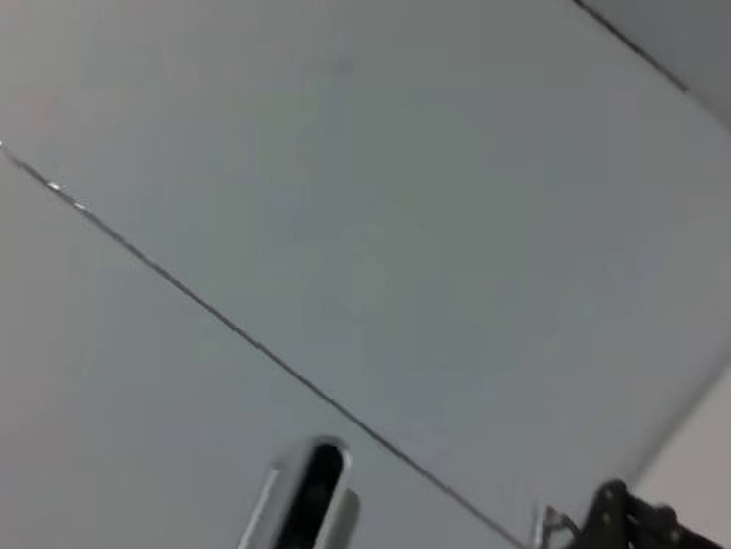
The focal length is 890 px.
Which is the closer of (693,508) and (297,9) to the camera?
(693,508)

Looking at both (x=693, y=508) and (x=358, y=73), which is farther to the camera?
(x=358, y=73)

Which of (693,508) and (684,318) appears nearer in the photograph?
(693,508)

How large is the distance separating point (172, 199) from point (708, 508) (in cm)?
48.7

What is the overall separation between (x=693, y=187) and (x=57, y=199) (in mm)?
554

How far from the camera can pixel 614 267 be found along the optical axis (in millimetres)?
799

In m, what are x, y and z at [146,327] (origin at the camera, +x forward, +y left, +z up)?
(0.765, 0.186, -0.045)

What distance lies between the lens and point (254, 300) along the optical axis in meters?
0.772

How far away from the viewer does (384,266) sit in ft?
2.564

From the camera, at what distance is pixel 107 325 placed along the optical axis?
30.00 inches

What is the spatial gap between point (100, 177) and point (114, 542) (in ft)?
1.009

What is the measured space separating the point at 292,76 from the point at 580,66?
0.255 meters

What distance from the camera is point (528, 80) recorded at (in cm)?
79.3

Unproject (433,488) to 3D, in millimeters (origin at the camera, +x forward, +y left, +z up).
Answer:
(781, -59, -185)

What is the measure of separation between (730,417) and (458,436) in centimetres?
22.0

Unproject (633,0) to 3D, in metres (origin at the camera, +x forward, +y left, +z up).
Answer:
(0.750, -0.223, 0.228)

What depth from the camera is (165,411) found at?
76.6 cm

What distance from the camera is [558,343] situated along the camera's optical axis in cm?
79.5

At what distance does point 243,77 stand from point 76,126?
147 millimetres

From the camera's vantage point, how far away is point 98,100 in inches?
30.00

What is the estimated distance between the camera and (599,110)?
798 millimetres
